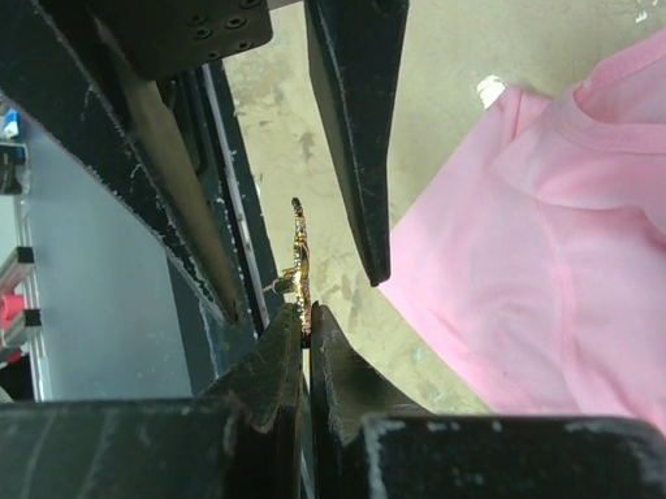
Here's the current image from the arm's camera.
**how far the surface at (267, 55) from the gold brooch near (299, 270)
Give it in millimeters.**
365 mm.

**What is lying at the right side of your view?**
A piece of clothing, likely a shirt

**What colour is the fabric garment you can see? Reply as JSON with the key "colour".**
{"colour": "pink"}

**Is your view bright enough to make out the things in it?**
Yes, the scene is lit well enough to make things out clearly.

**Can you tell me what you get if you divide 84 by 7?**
84 divided by 7 is 12.

